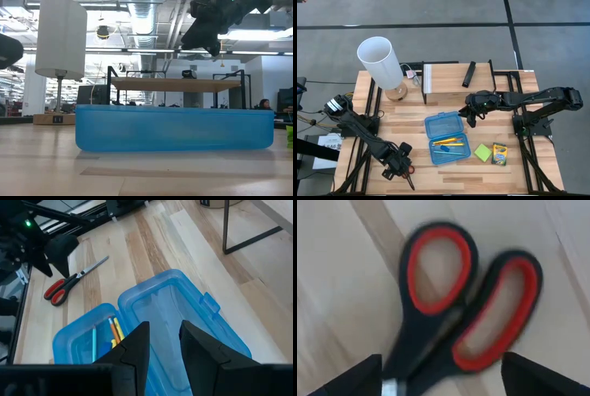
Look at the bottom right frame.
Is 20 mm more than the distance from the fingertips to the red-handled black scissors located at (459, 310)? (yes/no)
no
